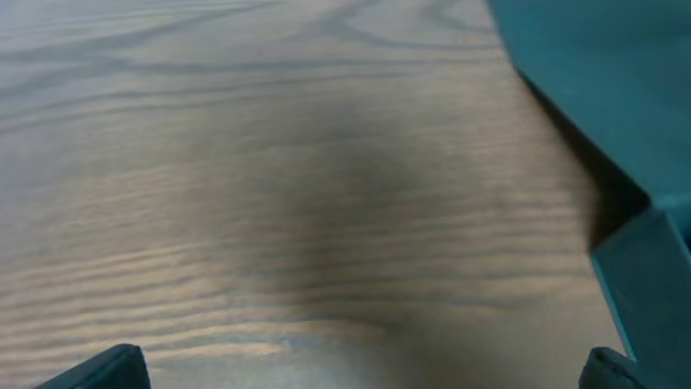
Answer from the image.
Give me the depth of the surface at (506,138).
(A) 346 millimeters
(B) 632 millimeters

A

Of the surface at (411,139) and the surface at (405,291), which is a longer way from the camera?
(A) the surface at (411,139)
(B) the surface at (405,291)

A

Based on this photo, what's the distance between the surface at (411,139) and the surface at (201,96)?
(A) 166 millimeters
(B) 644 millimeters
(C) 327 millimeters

A

